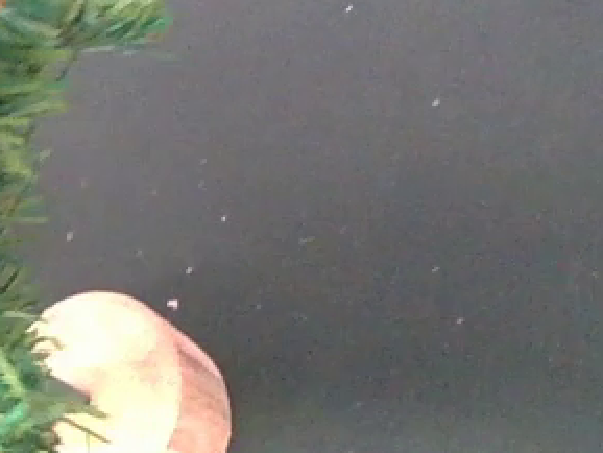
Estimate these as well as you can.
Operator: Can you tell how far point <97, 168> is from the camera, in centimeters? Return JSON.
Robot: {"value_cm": 44.2}
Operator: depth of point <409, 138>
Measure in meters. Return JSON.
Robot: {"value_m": 0.387}
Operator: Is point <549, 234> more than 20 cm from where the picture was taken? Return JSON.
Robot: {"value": true}
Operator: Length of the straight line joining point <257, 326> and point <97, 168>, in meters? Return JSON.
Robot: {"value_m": 0.141}
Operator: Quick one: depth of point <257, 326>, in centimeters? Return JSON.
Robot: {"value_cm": 36.9}
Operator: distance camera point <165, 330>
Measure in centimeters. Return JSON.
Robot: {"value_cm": 32.7}
